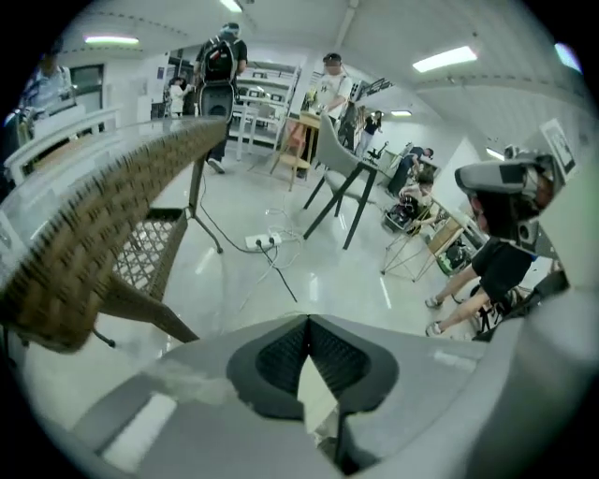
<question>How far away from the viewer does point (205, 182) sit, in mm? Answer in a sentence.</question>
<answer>Looking through the camera, point (205, 182) is about 1171 mm away.</answer>
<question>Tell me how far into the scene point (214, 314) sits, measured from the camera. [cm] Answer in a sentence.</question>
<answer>Point (214, 314) has a depth from the camera of 52.3 cm.</answer>
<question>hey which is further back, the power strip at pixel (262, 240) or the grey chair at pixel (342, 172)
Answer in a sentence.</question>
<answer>Of the power strip at pixel (262, 240) and the grey chair at pixel (342, 172), the camera is farther from the power strip.</answer>
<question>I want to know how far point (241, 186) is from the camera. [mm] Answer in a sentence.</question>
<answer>Along the camera's viewing axis, point (241, 186) is 1294 mm out.</answer>
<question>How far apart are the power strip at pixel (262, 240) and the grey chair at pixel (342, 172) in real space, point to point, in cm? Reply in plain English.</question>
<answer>Straight-line distance, the power strip at pixel (262, 240) to the grey chair at pixel (342, 172): 60.7 cm.</answer>
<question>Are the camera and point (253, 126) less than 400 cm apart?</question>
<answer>Yes</answer>
